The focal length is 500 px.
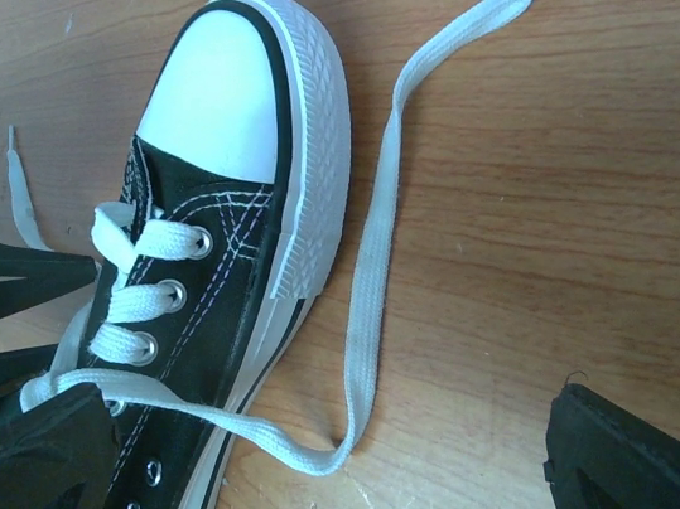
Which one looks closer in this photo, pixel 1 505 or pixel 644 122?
pixel 1 505

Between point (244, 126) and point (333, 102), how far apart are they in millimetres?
26

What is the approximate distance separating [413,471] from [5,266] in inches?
7.12

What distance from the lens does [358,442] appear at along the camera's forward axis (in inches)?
5.97

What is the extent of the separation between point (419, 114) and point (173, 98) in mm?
74

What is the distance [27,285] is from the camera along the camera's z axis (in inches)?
8.80

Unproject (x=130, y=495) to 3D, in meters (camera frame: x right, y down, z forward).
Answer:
(-0.066, 0.075, 0.154)

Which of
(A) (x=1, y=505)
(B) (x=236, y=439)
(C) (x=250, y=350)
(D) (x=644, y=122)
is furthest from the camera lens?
(B) (x=236, y=439)

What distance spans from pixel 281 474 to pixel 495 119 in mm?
130

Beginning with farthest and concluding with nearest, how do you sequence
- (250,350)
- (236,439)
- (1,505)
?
(236,439), (250,350), (1,505)

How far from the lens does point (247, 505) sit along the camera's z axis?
17.4cm

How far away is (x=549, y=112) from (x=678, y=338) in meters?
0.061

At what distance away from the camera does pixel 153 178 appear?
150 mm

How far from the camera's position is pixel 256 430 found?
146 mm

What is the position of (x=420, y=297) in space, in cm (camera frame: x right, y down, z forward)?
(2.3, 1.2, 14.4)

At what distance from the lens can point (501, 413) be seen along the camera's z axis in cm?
12.9

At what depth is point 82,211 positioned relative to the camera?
0.249 m

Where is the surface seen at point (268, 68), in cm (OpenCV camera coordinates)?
(-1.9, -5.0, 13.0)

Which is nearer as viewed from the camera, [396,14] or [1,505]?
[1,505]

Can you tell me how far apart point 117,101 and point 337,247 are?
15.7 cm

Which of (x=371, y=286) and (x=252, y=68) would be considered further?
(x=371, y=286)

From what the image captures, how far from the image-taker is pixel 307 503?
161mm

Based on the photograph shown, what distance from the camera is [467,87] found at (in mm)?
139
